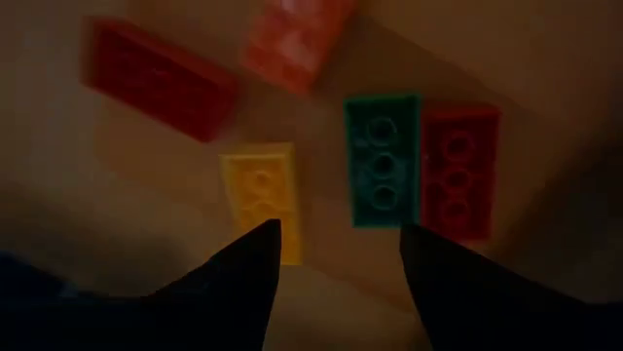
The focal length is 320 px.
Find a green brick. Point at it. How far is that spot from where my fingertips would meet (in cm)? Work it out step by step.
Where the fingertips would meet: at (345, 231), depth ≈ 10.9 cm
Green brick: at (384, 115), depth ≈ 13.8 cm
Forward = object depth − fingertip depth = 13.8 − 10.9 = 2.9 cm
Right of the fingertips ≈ 1.9 cm
Down from the fingertips ≈ -4.5 cm
Distance = √(forward² + right² + down²) = √(2.9² + 1.9² + (-4.5)²) = 5.7 cm
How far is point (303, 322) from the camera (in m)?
0.23
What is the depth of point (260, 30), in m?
0.13
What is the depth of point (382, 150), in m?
0.14
